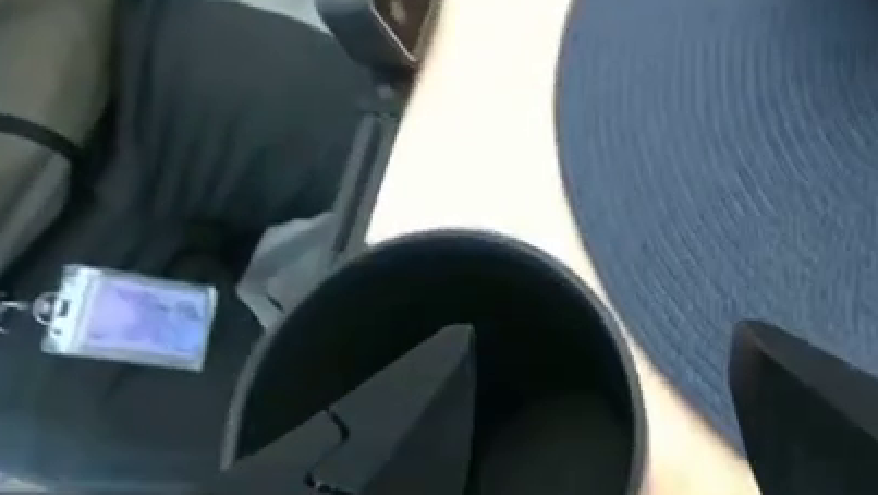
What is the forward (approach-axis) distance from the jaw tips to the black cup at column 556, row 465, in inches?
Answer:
4 inches.
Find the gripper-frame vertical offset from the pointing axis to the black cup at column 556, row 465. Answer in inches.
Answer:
Down: 4 inches.
